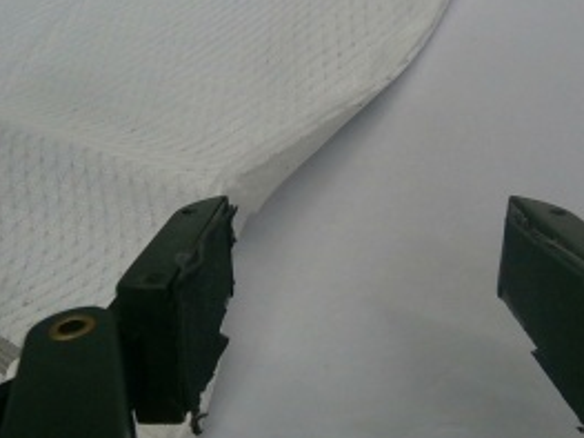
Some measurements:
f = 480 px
**What's the distance from my viewpoint to the point at (531, 359) in m? Just the number.**
0.135

**What's the length of the vector from the point at (416, 74) to the point at (78, 138) in m? Just the number.**
0.138

**What distance separates the point at (329, 132) from the point at (531, 359) in m? Just the number.**
0.104

**Estimate the camera's range to the point at (489, 116). I need it in m. Just the number.**
0.177

